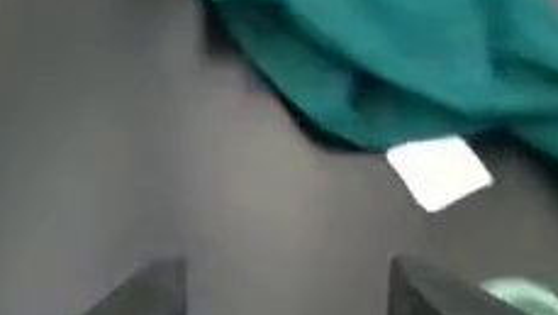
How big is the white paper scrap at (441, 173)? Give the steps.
Physical size ~ 3.9 cm
Endpoints: (425, 140), (455, 201)
Apparent size = sqrt((455 - 425)**2 + (201 - 140)**2) = 68 px
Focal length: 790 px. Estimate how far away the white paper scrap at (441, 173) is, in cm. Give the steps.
Distance = focal length * physical size / apparent size = 790 * 3.9 / 68 = 45.3 cm
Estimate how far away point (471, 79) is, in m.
0.454
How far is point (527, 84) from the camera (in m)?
0.459
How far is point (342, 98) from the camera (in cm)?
44.0
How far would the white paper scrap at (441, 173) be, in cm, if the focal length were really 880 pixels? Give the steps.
Distance = focal length * physical size / apparent size = 880 * 3.9 / 68 = 50.5 cm
